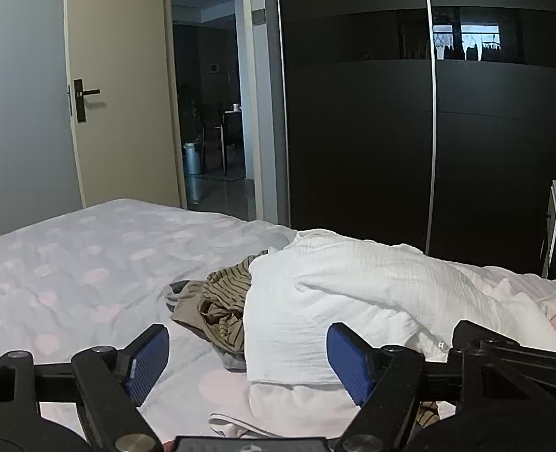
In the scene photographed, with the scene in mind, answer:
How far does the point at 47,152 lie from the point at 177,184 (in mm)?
932

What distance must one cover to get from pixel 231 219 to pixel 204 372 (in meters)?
0.701

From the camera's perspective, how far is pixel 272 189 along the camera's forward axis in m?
2.145

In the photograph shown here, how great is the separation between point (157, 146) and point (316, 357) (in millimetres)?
2158

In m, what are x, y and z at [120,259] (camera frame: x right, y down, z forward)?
(-0.397, 0.083, 0.923)

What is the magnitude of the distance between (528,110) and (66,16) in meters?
2.336

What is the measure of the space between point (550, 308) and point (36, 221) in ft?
7.187

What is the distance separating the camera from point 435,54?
4.918 ft

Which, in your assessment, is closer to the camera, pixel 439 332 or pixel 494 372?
pixel 494 372

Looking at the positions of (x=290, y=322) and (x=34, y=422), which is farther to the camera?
(x=290, y=322)

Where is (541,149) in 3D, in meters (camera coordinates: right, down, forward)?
(1.108, -0.332, 1.338)

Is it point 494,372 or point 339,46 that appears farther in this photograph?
point 339,46

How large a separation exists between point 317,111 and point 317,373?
5.404 ft

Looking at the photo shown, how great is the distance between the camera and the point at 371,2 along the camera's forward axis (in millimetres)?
1578

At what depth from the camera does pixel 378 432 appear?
65 mm

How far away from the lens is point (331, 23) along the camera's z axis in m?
1.722

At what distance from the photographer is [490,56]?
1.358 metres

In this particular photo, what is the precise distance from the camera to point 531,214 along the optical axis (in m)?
1.431

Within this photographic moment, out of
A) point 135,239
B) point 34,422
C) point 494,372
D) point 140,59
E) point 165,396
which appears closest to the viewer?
point 34,422

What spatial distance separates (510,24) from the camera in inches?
49.46

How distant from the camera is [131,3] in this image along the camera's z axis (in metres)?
2.011

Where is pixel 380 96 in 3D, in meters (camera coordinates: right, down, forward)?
(0.484, -0.606, 1.711)

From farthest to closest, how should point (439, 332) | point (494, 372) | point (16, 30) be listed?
point (16, 30) > point (439, 332) > point (494, 372)
